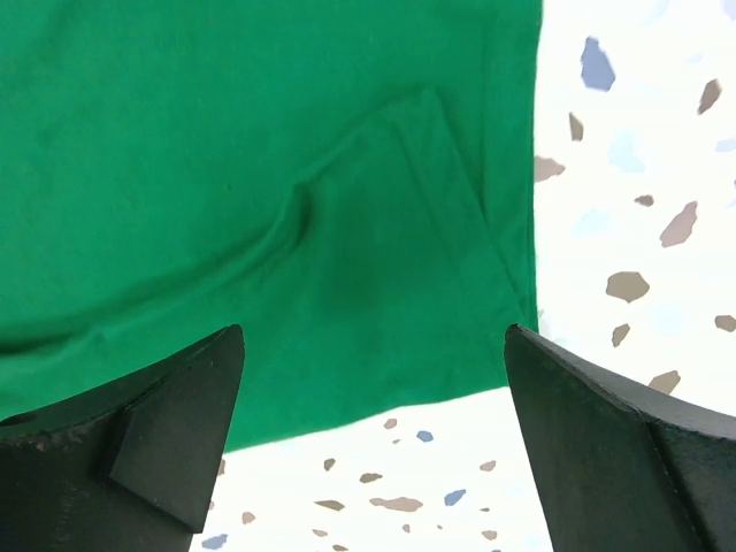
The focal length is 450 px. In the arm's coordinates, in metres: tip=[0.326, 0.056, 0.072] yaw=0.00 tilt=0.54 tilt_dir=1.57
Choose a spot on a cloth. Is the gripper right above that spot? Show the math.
Cloth: pixel (211, 169)
Spot straight below the gripper: (373, 278)
Gap right in the picture ≈ -0.068 m
Gap up in the picture ≈ 0.049 m
Picture right, in the arm's axes = (cos(yaw), sin(yaw)) = (cos(0.00), sin(0.00)) = (1.000, 0.000)
Picture up, in the arm's axes = (-sin(yaw), cos(yaw)) = (0.000, 1.000)
Move = gap right * picture right + gap up * picture up = -0.068 * (1.000, 0.000) + 0.049 * (0.000, 1.000) = (-0.068, 0.049) m
New position = tip + move = (0.326, 0.056) + (-0.068, 0.049) = (0.258, 0.105) m
Length of the move = sqrt((-0.068)^2 + 0.049^2) = 0.084 m
Lined up (within 0.02 m)? 0.084 >= 0.02, so no
